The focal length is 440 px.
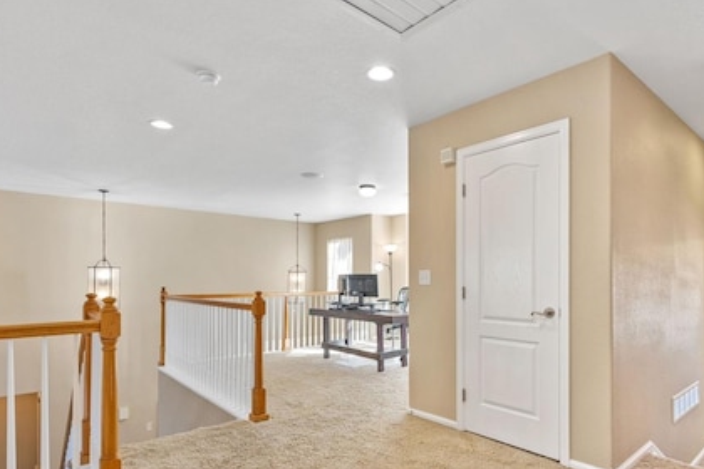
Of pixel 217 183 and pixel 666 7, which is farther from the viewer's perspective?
pixel 217 183

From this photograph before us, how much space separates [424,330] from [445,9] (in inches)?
86.0

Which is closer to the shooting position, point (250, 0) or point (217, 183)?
point (250, 0)

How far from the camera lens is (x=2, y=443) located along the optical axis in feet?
21.3

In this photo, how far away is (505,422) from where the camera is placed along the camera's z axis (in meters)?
2.72

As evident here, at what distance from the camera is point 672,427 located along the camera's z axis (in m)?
2.92

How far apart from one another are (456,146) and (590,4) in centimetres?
132

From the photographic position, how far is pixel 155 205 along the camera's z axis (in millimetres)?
7309

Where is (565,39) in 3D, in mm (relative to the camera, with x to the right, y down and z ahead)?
(1118, -1000, 2330)

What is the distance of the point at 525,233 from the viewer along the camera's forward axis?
2.75 metres

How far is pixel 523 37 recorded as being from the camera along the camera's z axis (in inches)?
91.8

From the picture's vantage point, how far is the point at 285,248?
8890 millimetres

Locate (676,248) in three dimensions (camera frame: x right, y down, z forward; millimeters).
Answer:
(2418, 113, 3120)

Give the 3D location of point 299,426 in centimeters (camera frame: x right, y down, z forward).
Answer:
(-39, 145, 318)

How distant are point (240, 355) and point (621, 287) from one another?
9.52 feet

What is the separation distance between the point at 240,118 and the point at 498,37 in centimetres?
201

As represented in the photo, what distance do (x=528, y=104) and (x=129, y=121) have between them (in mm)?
2977

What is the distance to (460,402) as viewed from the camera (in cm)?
301

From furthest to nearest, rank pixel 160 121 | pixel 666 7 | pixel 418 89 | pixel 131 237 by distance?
pixel 131 237
pixel 160 121
pixel 418 89
pixel 666 7

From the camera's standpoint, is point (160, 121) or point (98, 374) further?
point (160, 121)

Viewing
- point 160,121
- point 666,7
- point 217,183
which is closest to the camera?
point 666,7

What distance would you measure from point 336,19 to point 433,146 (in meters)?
1.47

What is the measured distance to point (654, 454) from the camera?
2495 millimetres
